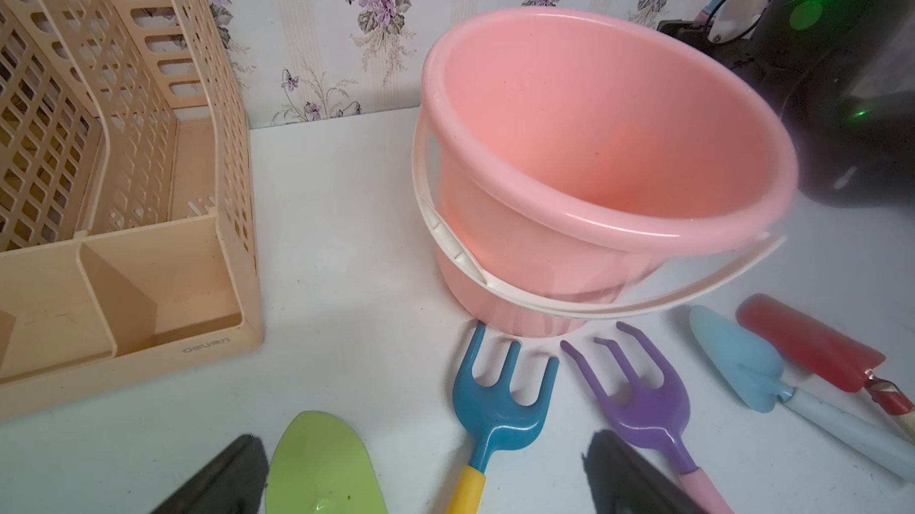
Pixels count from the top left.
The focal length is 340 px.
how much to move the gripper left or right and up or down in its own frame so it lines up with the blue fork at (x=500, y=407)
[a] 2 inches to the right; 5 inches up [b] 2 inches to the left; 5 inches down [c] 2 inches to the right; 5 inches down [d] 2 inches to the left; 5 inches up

c

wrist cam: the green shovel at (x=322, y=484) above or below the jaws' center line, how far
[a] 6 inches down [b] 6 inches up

a

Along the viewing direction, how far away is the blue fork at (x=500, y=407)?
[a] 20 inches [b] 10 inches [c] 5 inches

b

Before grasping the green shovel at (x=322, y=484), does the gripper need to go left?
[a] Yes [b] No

a

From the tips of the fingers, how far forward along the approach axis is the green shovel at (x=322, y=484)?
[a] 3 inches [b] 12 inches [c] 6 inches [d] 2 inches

a

